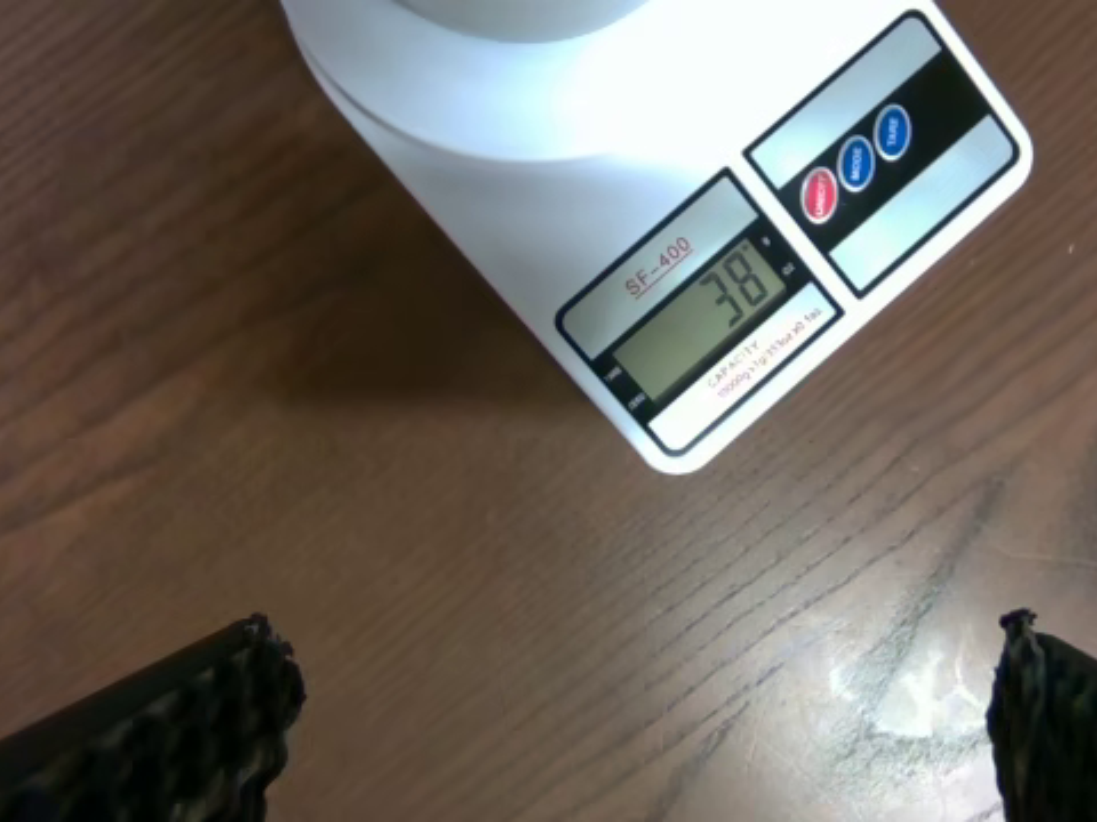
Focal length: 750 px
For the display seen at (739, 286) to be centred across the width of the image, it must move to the left.
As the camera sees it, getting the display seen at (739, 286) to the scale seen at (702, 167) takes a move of 1.1cm to the left, 3.3cm up and 0.4cm back.
